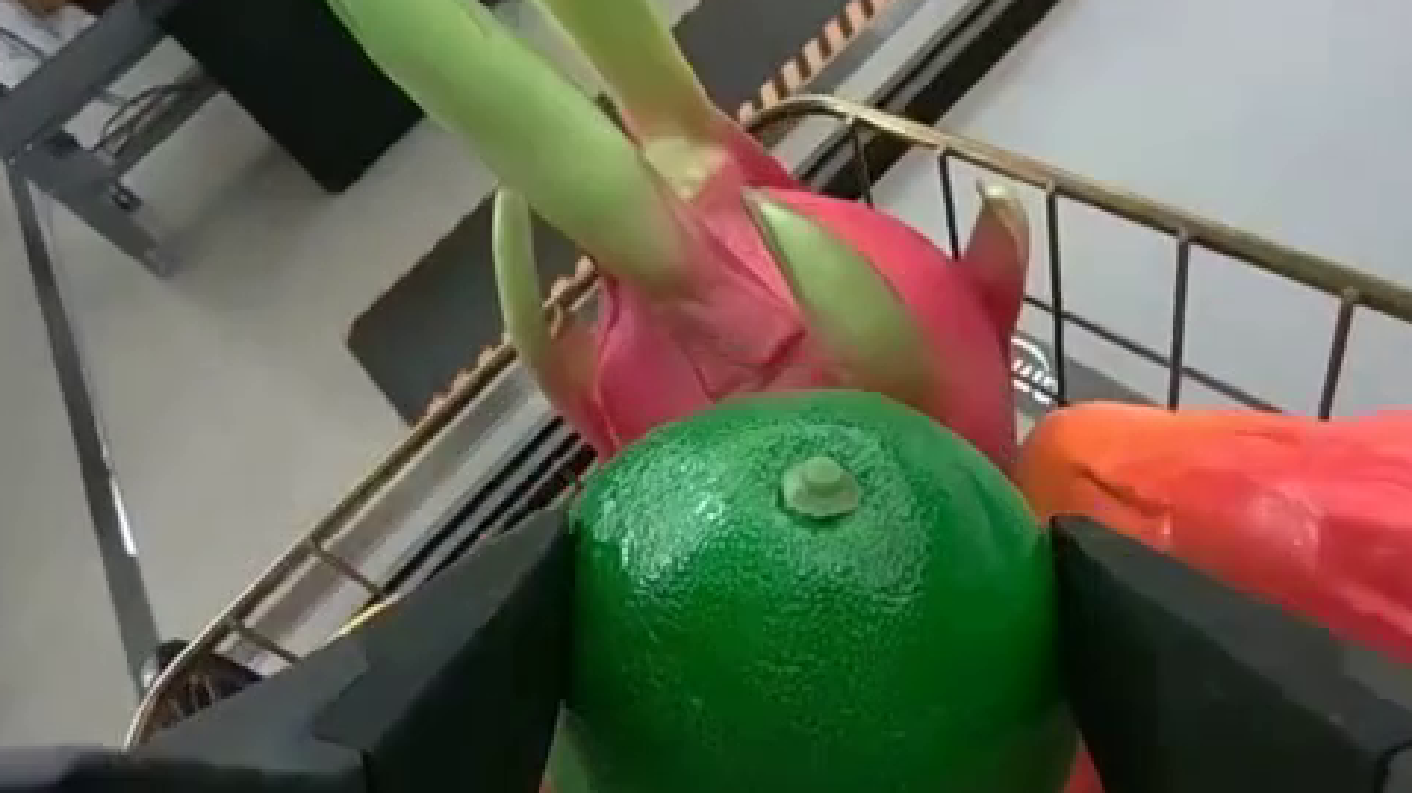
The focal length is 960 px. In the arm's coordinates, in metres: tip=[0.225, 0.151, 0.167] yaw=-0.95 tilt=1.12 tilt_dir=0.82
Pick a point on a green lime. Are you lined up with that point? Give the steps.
Green lime: pixel (812, 644)
Going straight down, the gripper lands at: (813, 557)
Offset right in the image: about 0.003 m
Offset up in the image: about -0.018 m
Image right, in the arm's axes = (cos(yaw), sin(yaw)) = (cos(-0.95), sin(-0.95)) = (0.582, -0.813)
Image up, in the arm's axes = (-sin(yaw), cos(yaw)) = (0.813, 0.582)
Move = offset right * image right + offset up * image up = 0.003 * (0.582, -0.813) + (-0.018) * (0.813, 0.582) = (-0.013, -0.013) m
Goal = tip + move = (0.225, 0.151) + (-0.013, -0.013) = (0.212, 0.138) m
Length of the move = sqrt((-0.013)^2 + (-0.013)^2) = 0.018 m
Lined up (within 0.02 m)? 0.018 < 0.02, so yes
